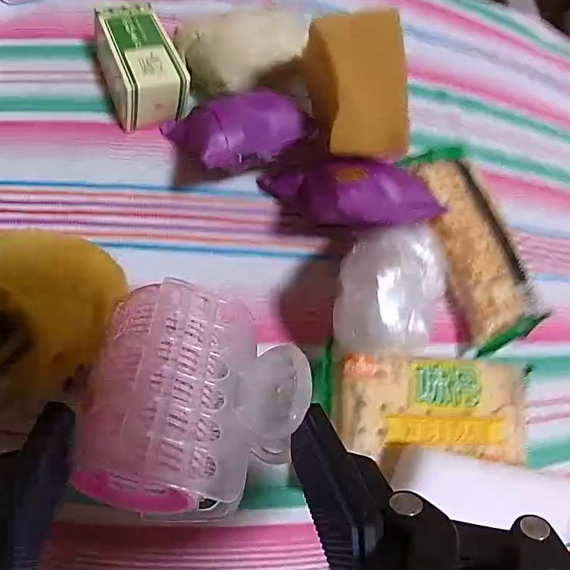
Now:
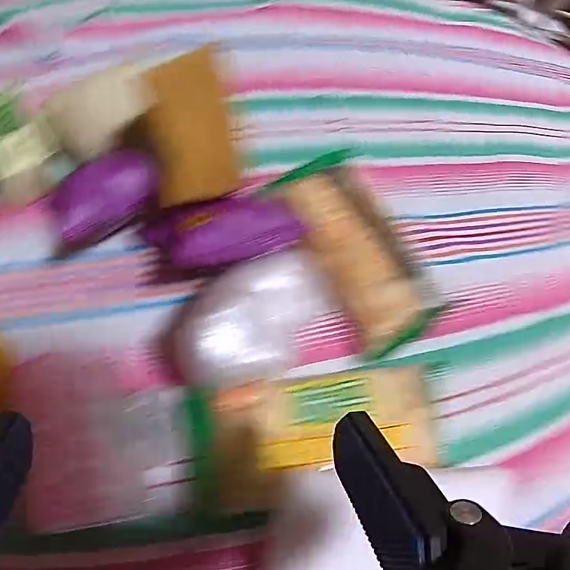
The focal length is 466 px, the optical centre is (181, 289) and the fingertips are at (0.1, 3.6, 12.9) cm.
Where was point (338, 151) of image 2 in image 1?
[454, 147]
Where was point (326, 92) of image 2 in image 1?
[441, 88]
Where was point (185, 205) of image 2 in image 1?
[340, 158]
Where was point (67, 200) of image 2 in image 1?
[202, 128]
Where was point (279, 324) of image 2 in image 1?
[425, 297]
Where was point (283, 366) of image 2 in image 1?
[422, 339]
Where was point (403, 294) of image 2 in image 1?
[511, 295]
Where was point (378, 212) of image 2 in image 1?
[496, 212]
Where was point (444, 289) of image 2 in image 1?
[542, 300]
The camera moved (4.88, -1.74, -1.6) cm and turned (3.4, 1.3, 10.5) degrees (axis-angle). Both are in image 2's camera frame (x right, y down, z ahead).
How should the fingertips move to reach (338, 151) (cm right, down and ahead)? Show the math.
Match in image 1: (454, 147)
Lens distortion: too large to triangulate
Depth by eye ≈ 26.9 cm
Right of the camera ≈ 9.8 cm
Down from the camera ≈ -8.6 cm
From the fingertips = (right, down, depth) - fingertips = (9.8, -8.6, 26.9) - (0.1, 3.6, 12.9) = (9.7, -12.2, 14.0) cm
Between the fingers? no
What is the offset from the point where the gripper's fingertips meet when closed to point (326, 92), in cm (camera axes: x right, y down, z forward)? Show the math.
Match in image 1: (441, 88)
Lens distortion: too large to triangulate
Depth by eye ≈ 29.3 cm
Right of the camera ≈ 10.1 cm
Down from the camera ≈ -13.8 cm
From the fingertips = (right, down, depth) - fingertips = (10.1, -13.8, 29.3) - (0.1, 3.6, 12.9) = (10.0, -17.4, 16.4) cm
Between the fingers? no
